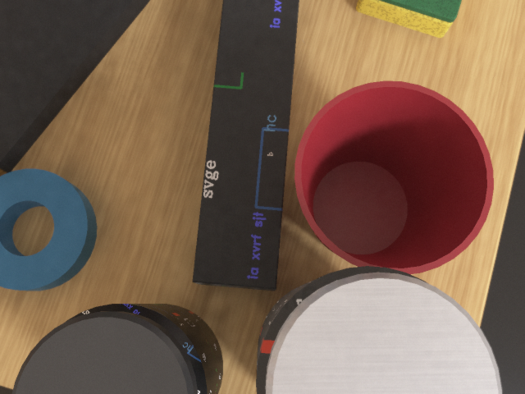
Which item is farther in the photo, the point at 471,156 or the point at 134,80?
the point at 134,80

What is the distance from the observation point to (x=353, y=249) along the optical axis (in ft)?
1.08

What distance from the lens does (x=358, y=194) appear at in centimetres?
33.6

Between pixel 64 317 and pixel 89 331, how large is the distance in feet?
0.45

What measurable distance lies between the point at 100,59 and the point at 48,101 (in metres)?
0.04

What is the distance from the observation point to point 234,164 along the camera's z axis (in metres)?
0.30

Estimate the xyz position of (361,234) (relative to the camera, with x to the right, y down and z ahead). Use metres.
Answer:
(0.059, 0.022, 0.331)

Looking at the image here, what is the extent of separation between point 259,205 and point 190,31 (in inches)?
5.33

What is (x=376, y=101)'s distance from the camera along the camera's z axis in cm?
27.0

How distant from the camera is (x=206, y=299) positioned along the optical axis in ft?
1.07

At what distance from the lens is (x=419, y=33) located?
361 millimetres

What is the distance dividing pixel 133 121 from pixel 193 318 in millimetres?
135

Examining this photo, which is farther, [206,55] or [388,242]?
[206,55]

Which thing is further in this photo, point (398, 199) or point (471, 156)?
point (398, 199)

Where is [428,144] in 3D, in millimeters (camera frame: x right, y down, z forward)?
(87, -28, 289)

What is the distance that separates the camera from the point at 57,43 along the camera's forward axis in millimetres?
339

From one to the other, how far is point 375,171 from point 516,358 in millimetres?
727

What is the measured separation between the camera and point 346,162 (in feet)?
1.11

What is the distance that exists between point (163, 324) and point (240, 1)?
19.6cm

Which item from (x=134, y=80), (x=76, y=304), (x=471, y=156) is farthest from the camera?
(x=134, y=80)

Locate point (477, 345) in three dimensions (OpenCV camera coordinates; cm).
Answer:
(6.7, 4.7, 17.4)

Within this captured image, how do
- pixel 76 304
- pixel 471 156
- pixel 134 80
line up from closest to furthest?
pixel 471 156, pixel 76 304, pixel 134 80

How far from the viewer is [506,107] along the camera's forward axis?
1.153ft
